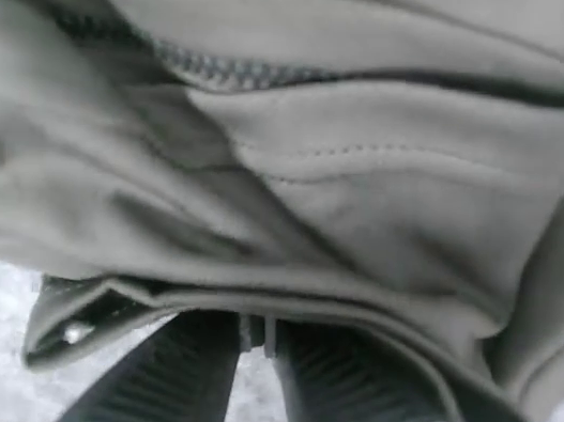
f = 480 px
- Which of the spot at x=343, y=380 or the spot at x=433, y=295 is the shorter distance from the camera? Answer in JSON.
- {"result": "spot at x=343, y=380"}
- which one closer to camera, the spot at x=10, y=364 or the spot at x=357, y=209? Answer in JSON.
- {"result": "spot at x=357, y=209"}
- From the spot at x=357, y=209, how far is the spot at x=10, y=364, in centimeters? Answer in JSON.
- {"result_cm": 12.9}
- From the spot at x=343, y=380, how far is the spot at x=130, y=83, in centimeters? Answer in JSON.
- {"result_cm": 7.8}
- Could you work out the distance between the spot at x=164, y=420 and the spot at x=433, y=295, in centimeters? Answer in JSON.
- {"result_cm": 6.7}
- Which object lies further away from the lens, the spot at x=164, y=420 or the spot at x=412, y=169? Answer in JSON.
- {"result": "spot at x=412, y=169"}
- distance from camera to the spot at x=130, y=83, in centimeters? Answer in JSON.
- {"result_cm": 10.9}
